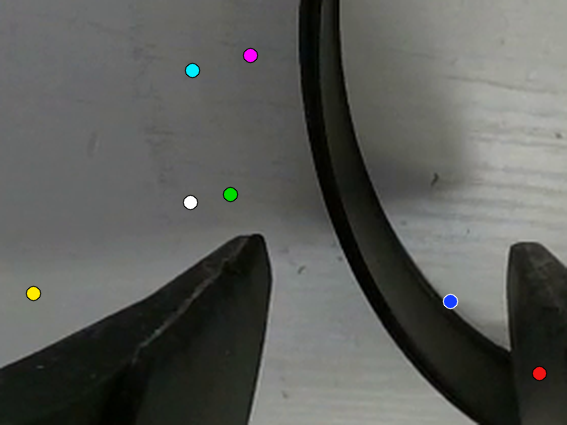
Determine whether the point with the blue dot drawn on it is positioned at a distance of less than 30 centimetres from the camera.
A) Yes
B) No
A) Yes
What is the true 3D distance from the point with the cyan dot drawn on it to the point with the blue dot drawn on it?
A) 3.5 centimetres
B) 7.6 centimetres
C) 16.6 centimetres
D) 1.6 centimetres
B) 7.6 centimetres
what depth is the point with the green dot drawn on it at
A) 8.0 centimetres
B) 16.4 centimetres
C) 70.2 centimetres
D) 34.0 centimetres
B) 16.4 centimetres
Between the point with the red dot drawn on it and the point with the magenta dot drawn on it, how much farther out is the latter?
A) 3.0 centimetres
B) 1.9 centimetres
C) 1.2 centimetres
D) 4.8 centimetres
D) 4.8 centimetres
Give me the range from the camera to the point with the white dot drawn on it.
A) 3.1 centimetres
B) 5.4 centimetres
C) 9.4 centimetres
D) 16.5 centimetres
D) 16.5 centimetres
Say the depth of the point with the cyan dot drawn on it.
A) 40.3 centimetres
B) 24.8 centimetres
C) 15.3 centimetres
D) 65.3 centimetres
C) 15.3 centimetres
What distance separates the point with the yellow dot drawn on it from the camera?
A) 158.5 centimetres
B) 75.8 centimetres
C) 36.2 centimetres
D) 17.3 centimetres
D) 17.3 centimetres
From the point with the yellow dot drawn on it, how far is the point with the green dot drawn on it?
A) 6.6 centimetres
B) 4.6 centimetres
B) 4.6 centimetres
